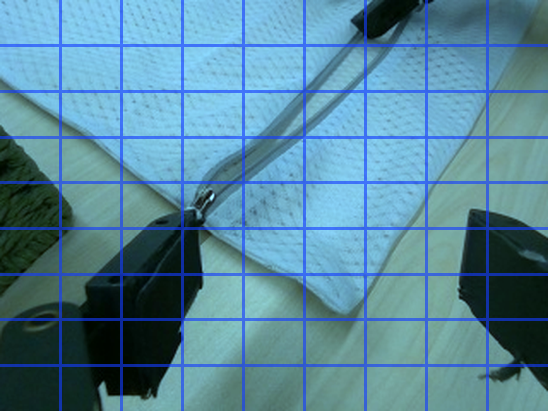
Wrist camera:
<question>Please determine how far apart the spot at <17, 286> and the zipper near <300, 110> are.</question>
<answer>It comes to 6.2 in.</answer>
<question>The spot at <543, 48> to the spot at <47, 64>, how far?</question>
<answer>Roughly 13.4 in.</answer>
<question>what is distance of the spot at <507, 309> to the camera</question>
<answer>Depth: 2.9 in.</answer>
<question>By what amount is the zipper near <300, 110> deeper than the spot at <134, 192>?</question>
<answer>The zipper near <300, 110> is 1.2 in farther back.</answer>
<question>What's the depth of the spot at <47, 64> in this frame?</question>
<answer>Approximately 9.0 in.</answer>
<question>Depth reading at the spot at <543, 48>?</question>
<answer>The camera is 10.3 in from the spot at <543, 48>.</answer>
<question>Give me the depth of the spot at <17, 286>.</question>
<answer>Estimated at 6.1 in.</answer>
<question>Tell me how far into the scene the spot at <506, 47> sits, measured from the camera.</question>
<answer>Approximately 10.0 in.</answer>
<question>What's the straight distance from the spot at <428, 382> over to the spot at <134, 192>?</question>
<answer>5.9 in</answer>
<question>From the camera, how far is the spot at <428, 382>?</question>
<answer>Close to 5.2 in.</answer>
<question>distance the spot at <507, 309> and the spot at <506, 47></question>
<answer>About 10.0 in apart.</answer>
